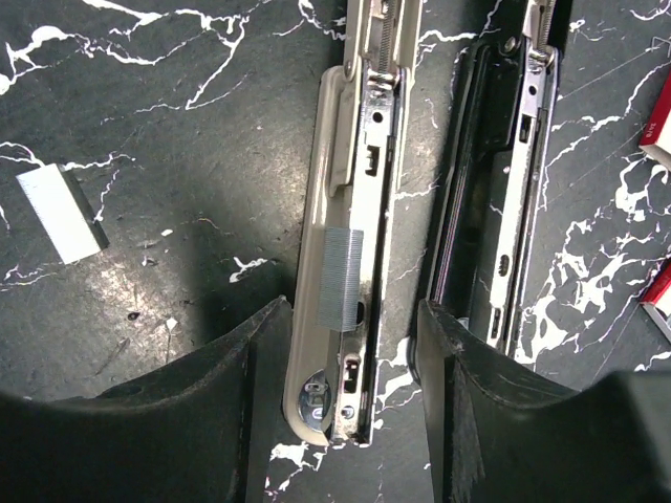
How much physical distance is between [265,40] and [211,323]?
0.111m

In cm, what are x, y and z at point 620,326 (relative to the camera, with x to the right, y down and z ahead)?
(15.4, 4.0, 23.1)

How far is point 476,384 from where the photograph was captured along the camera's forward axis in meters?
0.076

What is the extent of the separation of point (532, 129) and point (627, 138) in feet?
0.277

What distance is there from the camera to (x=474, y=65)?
0.190 metres

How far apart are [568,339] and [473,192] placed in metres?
0.099

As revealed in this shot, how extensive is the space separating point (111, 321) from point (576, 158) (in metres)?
0.217

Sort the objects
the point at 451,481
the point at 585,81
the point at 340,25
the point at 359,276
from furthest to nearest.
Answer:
the point at 585,81 > the point at 340,25 > the point at 359,276 > the point at 451,481

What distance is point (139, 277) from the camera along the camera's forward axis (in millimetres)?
174

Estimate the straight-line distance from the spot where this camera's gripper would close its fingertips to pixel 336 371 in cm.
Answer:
2.8

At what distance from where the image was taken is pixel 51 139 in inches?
6.42

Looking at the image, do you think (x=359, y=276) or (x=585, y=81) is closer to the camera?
(x=359, y=276)

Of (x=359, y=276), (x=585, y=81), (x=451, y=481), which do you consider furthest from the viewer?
(x=585, y=81)

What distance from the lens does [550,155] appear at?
0.694 ft

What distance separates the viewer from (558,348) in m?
0.222

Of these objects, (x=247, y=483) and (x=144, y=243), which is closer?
(x=247, y=483)

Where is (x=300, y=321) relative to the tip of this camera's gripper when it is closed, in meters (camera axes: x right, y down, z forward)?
(-0.019, 0.008, 0.028)

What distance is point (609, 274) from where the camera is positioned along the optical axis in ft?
0.742

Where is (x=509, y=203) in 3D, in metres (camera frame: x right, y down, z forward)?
(0.068, -0.019, 0.172)

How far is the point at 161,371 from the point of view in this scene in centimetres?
9.1

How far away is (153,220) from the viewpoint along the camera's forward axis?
0.173m

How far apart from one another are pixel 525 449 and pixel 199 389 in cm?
5.3

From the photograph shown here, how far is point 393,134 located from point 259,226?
6.3cm

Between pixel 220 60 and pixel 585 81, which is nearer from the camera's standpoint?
pixel 220 60

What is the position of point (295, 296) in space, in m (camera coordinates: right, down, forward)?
(-0.016, 0.018, 0.186)

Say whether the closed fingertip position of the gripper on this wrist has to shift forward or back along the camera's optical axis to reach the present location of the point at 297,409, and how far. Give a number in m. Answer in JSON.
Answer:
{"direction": "forward", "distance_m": 0.026}

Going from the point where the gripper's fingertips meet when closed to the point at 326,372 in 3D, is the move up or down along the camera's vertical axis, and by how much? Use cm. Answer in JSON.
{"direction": "down", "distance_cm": 2.6}
